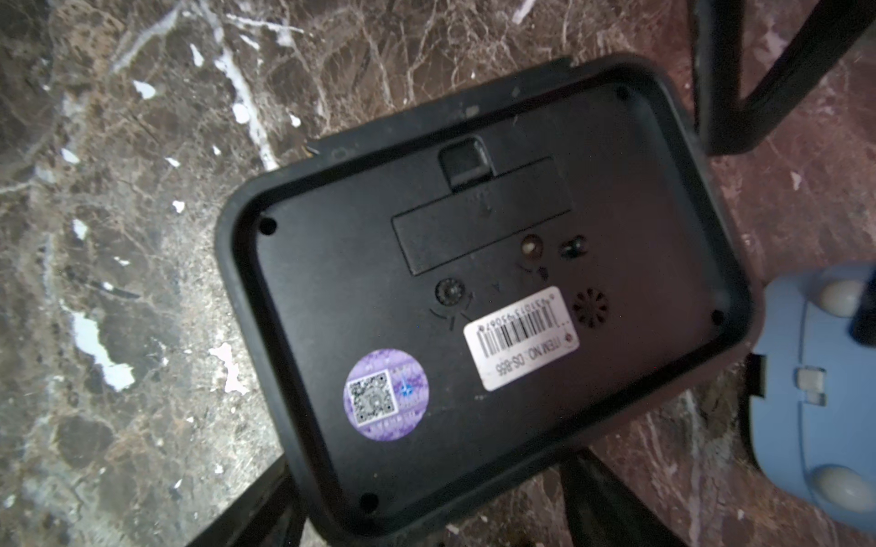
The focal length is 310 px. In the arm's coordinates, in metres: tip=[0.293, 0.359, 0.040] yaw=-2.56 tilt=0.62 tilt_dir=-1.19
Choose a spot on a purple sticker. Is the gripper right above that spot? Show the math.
Purple sticker: at (388, 384)
Spot straight below the gripper: (436, 456)
Gap right in the image: about -0.015 m
Gap up in the image: about 0.022 m
Image right, in the arm's axes = (cos(yaw), sin(yaw)) = (cos(-2.56), sin(-2.56)) = (-0.836, -0.549)
Image up, in the arm's axes = (-sin(yaw), cos(yaw)) = (0.549, -0.836)
Move = gap right * image right + gap up * image up = -0.015 * (-0.836, -0.549) + 0.022 * (0.549, -0.836) = (0.025, -0.010) m
New position = tip + move = (0.293, 0.359) + (0.025, -0.010) = (0.318, 0.349) m
Length of the move = sqrt(0.025^2 + (-0.010)^2) = 0.027 m
Lined up (within 0.02 m)? 0.027 >= 0.02, so no
